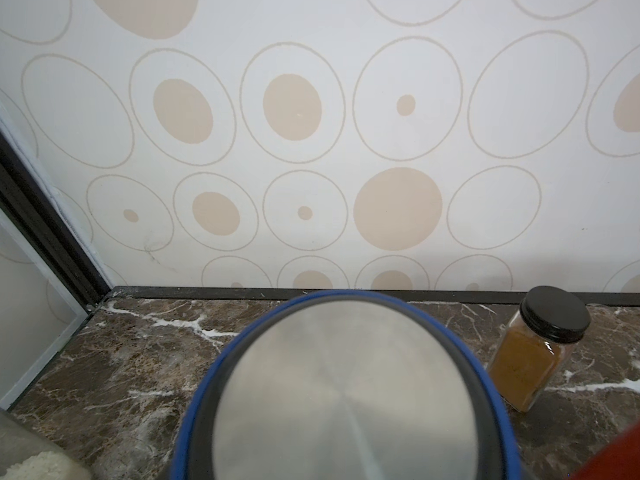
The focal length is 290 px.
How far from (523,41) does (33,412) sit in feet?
1.82

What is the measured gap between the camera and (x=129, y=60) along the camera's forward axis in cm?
29.1

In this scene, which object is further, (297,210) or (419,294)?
(419,294)

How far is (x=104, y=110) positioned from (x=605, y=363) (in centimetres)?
56.8

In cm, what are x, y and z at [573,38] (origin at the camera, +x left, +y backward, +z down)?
(-21.4, -23.3, -15.9)

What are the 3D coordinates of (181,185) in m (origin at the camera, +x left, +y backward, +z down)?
(0.162, -0.359, -0.060)

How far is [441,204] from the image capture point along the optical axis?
0.33 meters

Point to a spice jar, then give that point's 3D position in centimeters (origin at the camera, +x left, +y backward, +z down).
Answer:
(534, 352), at (-16.6, -21.1, 8.1)

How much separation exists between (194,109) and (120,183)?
13.9 cm

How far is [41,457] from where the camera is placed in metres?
0.22

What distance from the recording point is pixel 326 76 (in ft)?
0.91

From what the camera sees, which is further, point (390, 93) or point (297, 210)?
point (297, 210)

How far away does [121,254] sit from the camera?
1.412ft

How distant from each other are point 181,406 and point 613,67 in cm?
49.1

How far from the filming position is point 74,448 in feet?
0.89

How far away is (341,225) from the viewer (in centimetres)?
36.5

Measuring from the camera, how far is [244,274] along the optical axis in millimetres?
423

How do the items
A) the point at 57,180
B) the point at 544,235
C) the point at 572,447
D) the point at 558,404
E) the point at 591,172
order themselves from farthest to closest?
the point at 57,180
the point at 544,235
the point at 591,172
the point at 558,404
the point at 572,447
